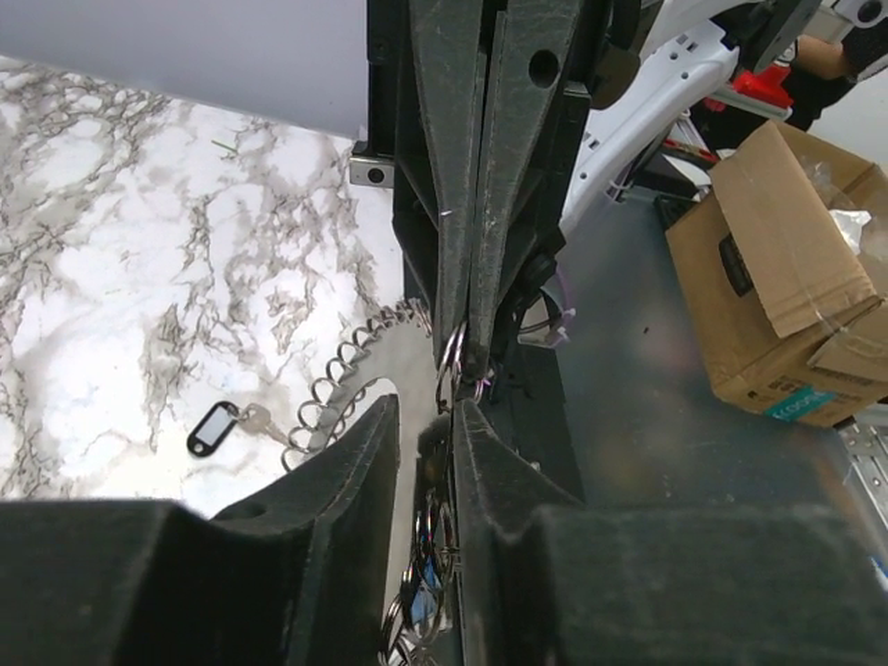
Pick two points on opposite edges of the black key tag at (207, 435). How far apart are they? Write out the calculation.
Real size: about 4.7 cm
Endpoints: (193, 454), (233, 404)
Size in pixels = sqrt((233 - 193)^2 + (454 - 404)^2) = 64 px
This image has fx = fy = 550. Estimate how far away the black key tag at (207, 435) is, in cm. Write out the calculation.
Distance from the camera = focal length * real size / size in pixels = 550 * 4.7 / 64 = 40.4 cm
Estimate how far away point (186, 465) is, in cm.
39.4
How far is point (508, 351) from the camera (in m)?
0.544
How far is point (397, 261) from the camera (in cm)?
58.6
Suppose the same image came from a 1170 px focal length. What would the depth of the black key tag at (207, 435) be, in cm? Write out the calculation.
Distance from the camera = focal length * real size / size in pixels = 1170 * 4.7 / 64 = 85.9 cm
